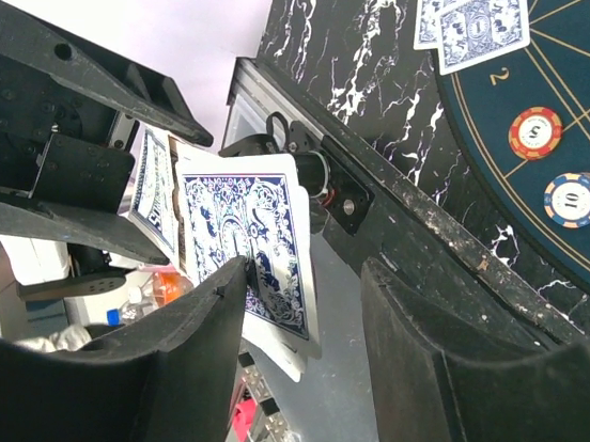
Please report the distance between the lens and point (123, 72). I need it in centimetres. Approximately 24.1 cm.
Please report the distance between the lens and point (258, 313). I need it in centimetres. Approximately 14.0 cm.
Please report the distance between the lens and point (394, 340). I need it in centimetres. Approximately 9.0 cm.
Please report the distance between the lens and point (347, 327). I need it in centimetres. Approximately 59.1 cm.
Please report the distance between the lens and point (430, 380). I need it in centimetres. Approximately 6.6 cm.
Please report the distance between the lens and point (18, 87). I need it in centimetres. Approximately 21.8 cm.
